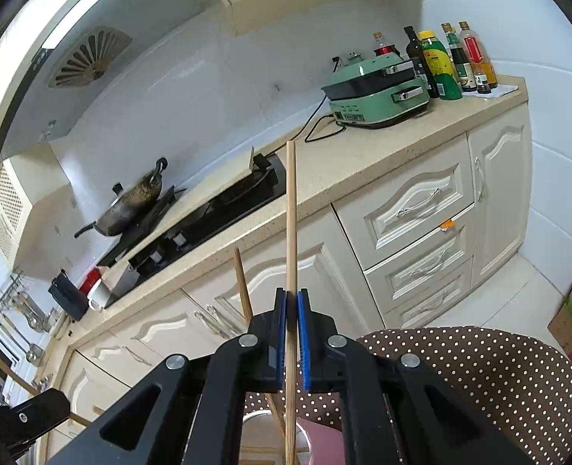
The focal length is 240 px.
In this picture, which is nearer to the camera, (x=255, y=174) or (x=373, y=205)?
(x=373, y=205)

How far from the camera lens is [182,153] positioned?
0.880 metres

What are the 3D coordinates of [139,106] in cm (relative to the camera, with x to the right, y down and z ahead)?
(-61.6, -53.1, 73.6)

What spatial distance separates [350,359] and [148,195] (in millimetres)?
751

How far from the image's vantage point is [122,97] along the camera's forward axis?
696 mm

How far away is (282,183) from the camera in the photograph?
55.6 cm

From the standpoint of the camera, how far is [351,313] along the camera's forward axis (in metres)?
0.639

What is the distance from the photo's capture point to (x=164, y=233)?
0.582m

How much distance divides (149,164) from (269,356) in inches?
41.29

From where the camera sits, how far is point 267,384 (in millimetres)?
64

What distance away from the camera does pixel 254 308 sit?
1.866ft

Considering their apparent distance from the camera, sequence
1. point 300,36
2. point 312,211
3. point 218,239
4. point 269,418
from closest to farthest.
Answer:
point 269,418, point 312,211, point 218,239, point 300,36

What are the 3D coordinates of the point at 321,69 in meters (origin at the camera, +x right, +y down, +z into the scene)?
(0.142, -0.659, 0.777)

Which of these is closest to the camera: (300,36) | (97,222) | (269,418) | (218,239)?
(269,418)

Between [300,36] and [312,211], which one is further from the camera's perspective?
[300,36]

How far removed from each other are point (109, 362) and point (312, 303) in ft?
2.941

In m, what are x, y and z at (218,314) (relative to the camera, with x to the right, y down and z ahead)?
(-0.178, 0.212, 0.567)

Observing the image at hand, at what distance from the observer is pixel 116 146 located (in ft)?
2.608

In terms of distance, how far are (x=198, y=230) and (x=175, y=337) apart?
0.333 m

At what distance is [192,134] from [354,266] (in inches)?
31.09

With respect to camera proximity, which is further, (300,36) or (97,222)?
(300,36)

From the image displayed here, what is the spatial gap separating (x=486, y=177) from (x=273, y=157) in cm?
71.1

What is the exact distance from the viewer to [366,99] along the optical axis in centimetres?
50.1
